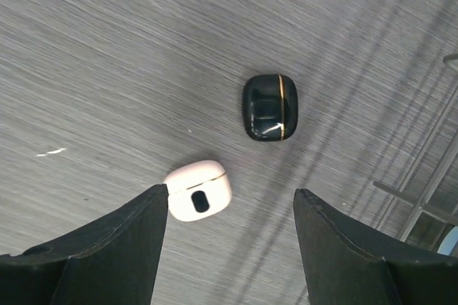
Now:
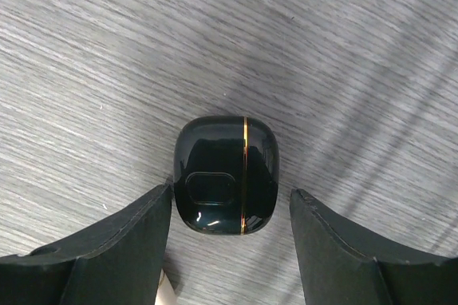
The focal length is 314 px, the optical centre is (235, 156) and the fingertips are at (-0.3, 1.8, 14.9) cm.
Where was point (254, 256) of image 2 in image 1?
[276, 164]
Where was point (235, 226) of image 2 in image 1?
[278, 133]
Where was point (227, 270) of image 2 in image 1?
[260, 174]
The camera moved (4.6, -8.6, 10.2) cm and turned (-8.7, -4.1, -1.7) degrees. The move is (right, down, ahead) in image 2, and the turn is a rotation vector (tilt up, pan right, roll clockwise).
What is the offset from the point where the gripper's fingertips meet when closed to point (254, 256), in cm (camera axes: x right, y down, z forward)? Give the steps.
Same point in image 1: (276, 164)
Lens distortion: small
With the camera's turn undone = (276, 164) rotated by (8.7, 4.1, 1.7) degrees = (300, 117)
Parallax in y = 117 - 256 = -139 px
Pixels from centre = 117 - 156 = -39 px
Depth = (focal length · move down - pixels from centre · move ahead) / parallax = (314 · (-8.6) - (-39) · 10.2) / (-139) = (-2700.4 - (-397.8)) / (-139) = -2302.6 / (-139) = 16.6 cm
Right of the camera = (x - centre x) · depth / focal length = (254 - 235) · 16.6 / 314 = 1.0 cm
Down from the camera = (y - centre y) · depth / focal length = (256 - 156) · 16.6 / 314 = 5.3 cm
From the fingertips = (right, down, depth) - fingertips = (1.0, 5.3, 16.6) - (-0.3, 1.8, 14.9) = (1.3, 3.5, 1.7) cm
Would closing now pinch that exact spot? no
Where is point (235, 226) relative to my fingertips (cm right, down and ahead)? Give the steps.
Same point in image 1: (278, 133)
Lens distortion: small
With the camera's turn undone = (278, 133) rotated by (8.7, 4.1, 1.7) degrees = (304, 85)
Parallax in y = 85 - 226 = -141 px
Pixels from centre = 85 - 156 = -71 px
Depth = (focal length · move down - pixels from centre · move ahead) / parallax = (314 · (-8.6) - (-71) · 10.2) / (-141) = (-2700.4 - (-724.2)) / (-141) = -1976.2 / (-141) = 14.0 cm
Right of the camera = (x - centre x) · depth / focal length = (235 - 235) · 14.0 / 314 = 0.0 cm
Down from the camera = (y - centre y) · depth / focal length = (226 - 156) · 14.0 / 314 = 3.1 cm
From the fingertips = (right, down, depth) - fingertips = (0.0, 3.1, 14.0) - (-0.3, 1.8, 14.9) = (0.3, 1.3, -0.9) cm
Would closing now pinch that exact spot? yes
